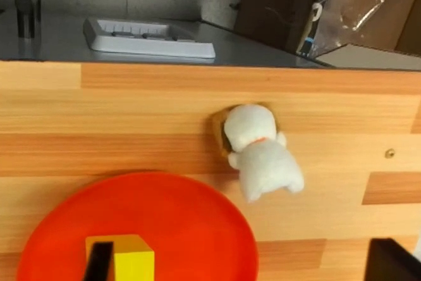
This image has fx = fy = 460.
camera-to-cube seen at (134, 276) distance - 34 centimeters
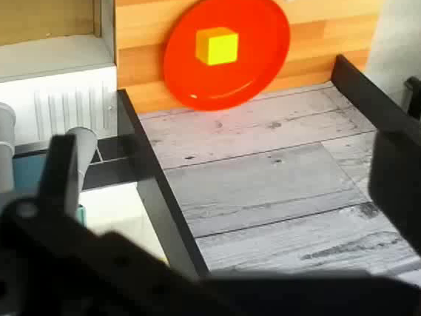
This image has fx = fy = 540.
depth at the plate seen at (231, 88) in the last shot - 80 centimeters
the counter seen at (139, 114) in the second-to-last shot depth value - 33 centimeters
